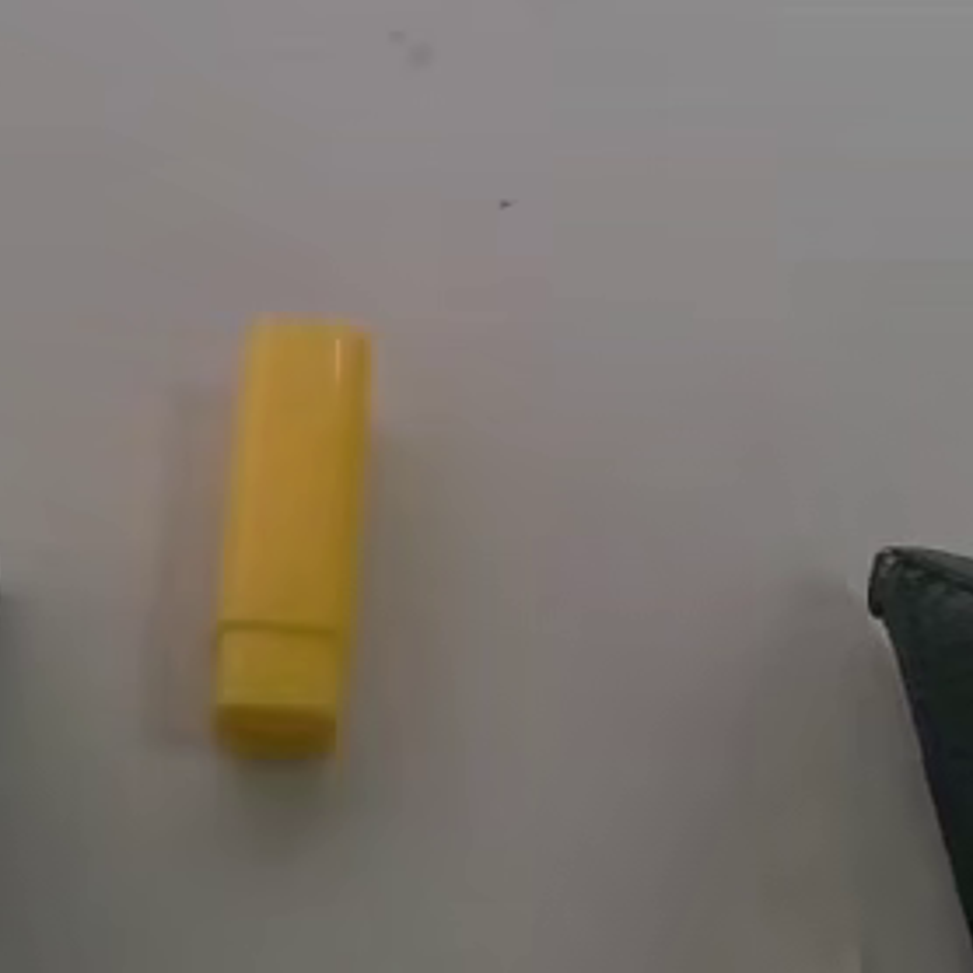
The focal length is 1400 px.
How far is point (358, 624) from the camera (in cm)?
10.5
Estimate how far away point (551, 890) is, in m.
0.10
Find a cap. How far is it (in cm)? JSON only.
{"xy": [288, 530], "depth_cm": 9.6}
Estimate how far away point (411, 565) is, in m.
0.11
